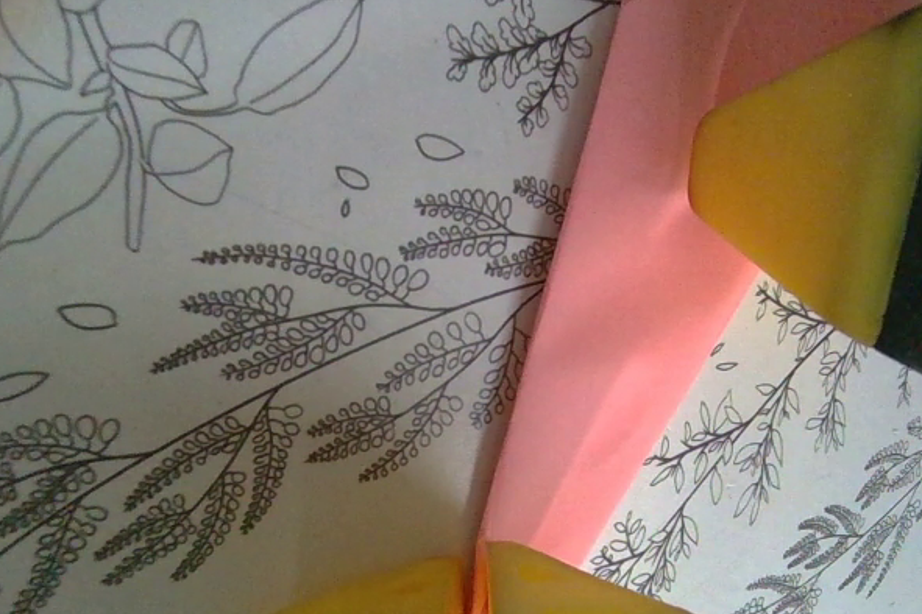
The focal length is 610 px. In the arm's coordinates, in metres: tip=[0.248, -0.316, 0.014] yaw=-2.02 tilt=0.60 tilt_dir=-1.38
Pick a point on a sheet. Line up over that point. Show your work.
Sheet: pixel (640, 290)
Going straight down, the gripper lands at: (468, 574)
Offset right in the picture ≈ 0.031 m
Offset up in the picture ≈ 0.043 m
Picture right, in the arm's axes = (cos(yaw), sin(yaw)) = (cos(-2.02), sin(-2.02)) = (-0.434, -0.901)
Picture up, in the arm's axes = (-sin(yaw), cos(yaw)) = (0.901, -0.434)
Move = offset right × picture right + offset up × picture up = 0.031 × (-0.434, -0.901) + 0.043 × (0.901, -0.434) = (0.025, -0.047) m
Target = tip + move = (0.248, -0.316) + (0.025, -0.047) = (0.273, -0.363) m
Length of the move = √(0.025² + (-0.047)²) = 0.053 m
Already lined up (within 0.02 m)? 0.053 ≥ 0.02, so no
